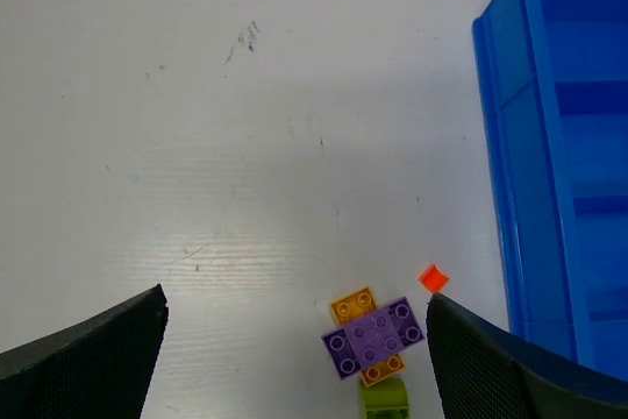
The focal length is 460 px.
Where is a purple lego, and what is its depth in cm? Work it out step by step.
Pixel: (373, 338)
Edges: (352, 348), (394, 327)
Apparent size = √((394 - 352)² + (348 - 327)²) = 47 px
Actual size ≈ 3.1 cm
Distance = focal length · actual size / apparent size = 460 · 3.1 / 47 = 30.3 cm
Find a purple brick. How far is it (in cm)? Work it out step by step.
Pixel: (337, 343)
Edges: (331, 331), (351, 375)
Apparent size = √((351 - 331)² + (375 - 331)²) = 48 px
Actual size ≈ 3.0 cm
Distance = focal length · actual size / apparent size = 460 · 3.0 / 48 = 28.8 cm
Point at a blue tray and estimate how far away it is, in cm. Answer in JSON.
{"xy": [580, 41], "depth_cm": 38.0}
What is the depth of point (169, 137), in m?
0.345
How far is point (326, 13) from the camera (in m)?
0.369
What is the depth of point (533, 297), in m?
0.317
